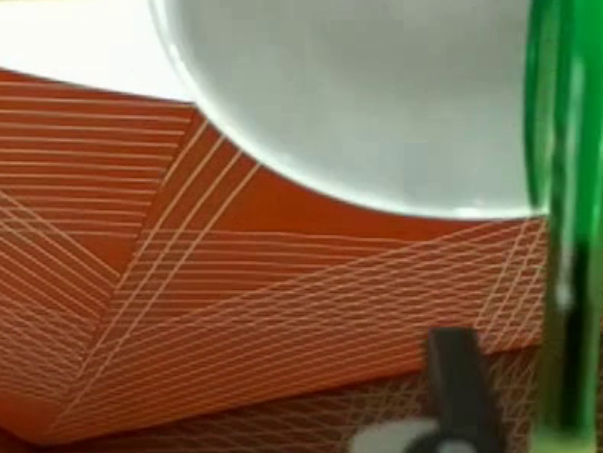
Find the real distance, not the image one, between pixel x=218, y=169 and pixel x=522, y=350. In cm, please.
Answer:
Approximately 38.1 centimeters
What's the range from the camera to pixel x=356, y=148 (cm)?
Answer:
Approximately 22.3 centimeters
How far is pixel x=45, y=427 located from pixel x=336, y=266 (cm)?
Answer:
Approximately 40.8 centimeters
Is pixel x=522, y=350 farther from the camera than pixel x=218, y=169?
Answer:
Yes
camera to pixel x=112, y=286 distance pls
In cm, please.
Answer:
Approximately 92.9 centimeters
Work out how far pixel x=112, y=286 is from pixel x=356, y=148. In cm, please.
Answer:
Approximately 72.7 centimeters
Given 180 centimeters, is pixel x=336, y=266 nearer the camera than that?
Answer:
Yes
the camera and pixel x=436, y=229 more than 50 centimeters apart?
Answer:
Yes
